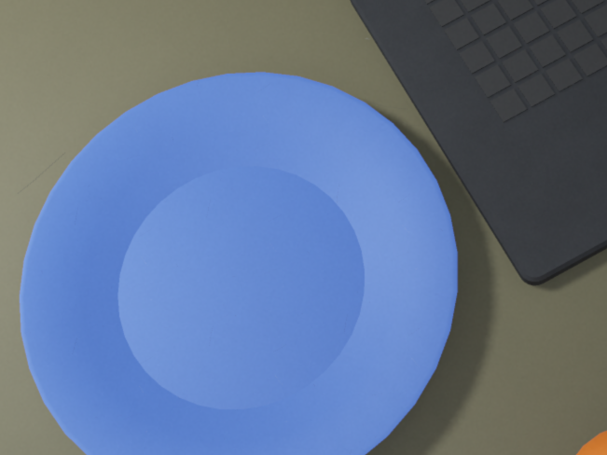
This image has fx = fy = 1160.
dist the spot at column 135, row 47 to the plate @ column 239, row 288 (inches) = 7.4
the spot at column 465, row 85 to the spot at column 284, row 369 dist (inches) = 8.0
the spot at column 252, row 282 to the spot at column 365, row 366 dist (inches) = 3.5
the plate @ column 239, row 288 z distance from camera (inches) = 27.6
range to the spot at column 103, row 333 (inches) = 27.7
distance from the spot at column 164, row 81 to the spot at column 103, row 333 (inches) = 6.8
